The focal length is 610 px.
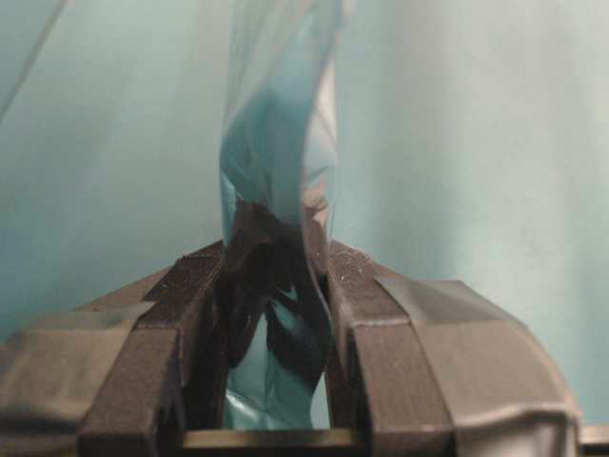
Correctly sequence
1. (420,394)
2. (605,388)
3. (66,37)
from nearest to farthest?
(420,394)
(605,388)
(66,37)

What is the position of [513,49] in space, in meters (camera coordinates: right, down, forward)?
(0.080, -0.064, 0.219)

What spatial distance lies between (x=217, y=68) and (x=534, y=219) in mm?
111

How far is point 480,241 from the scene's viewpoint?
17.5 cm

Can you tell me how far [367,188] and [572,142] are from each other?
0.071m

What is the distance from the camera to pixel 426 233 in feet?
0.572

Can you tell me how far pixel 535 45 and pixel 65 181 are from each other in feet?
0.556

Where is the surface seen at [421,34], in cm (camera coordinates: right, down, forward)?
(4.7, -7.0, 22.2)

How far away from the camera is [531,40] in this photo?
221 mm

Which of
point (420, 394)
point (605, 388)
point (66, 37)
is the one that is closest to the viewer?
point (420, 394)

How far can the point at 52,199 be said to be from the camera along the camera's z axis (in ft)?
0.551

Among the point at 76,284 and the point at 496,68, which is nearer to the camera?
the point at 76,284

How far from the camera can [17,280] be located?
0.509ft

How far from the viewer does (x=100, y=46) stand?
0.200 metres

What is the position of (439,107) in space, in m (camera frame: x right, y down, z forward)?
(0.049, -0.039, 0.202)

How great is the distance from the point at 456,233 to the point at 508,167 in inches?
1.29

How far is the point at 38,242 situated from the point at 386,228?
0.096m

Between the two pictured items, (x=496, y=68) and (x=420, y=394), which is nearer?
(x=420, y=394)

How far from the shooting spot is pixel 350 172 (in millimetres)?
184

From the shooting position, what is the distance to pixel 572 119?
0.201 meters

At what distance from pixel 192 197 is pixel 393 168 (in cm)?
6.2

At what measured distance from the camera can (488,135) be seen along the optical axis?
0.196 meters
